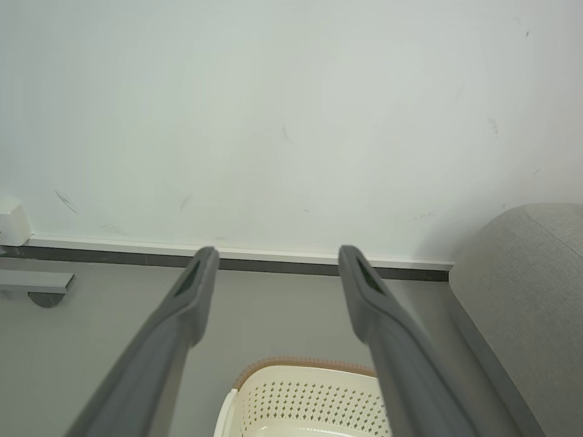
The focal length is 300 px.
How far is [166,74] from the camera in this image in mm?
520

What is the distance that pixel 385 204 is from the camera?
71.8 cm

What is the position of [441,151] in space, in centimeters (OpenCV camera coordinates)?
(31.9, -14.3, 65.7)

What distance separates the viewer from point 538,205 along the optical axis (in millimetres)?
586

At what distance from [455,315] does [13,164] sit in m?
1.025

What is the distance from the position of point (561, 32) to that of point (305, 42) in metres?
0.466

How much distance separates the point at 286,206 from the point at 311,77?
0.273m

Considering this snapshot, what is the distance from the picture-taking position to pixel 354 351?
630 millimetres

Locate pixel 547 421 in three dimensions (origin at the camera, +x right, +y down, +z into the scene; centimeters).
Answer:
(39.3, 31.1, 44.1)

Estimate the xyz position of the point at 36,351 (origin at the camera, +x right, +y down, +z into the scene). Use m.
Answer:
(-0.488, 0.255, 0.507)

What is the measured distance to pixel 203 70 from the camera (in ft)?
1.719

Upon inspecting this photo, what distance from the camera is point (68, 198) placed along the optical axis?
24.49 inches

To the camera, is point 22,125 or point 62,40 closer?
point 62,40

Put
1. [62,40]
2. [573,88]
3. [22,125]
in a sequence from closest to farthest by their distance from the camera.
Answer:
1. [62,40]
2. [22,125]
3. [573,88]

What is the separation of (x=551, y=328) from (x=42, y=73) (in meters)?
0.949

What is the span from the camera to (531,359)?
1.581 feet

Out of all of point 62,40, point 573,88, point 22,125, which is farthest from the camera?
point 573,88

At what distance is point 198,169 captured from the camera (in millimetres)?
621

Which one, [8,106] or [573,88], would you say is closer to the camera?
[8,106]

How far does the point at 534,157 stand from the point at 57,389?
42.03 inches

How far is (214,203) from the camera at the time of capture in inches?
26.32

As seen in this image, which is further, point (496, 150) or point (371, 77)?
point (496, 150)

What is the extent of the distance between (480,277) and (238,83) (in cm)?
60.4
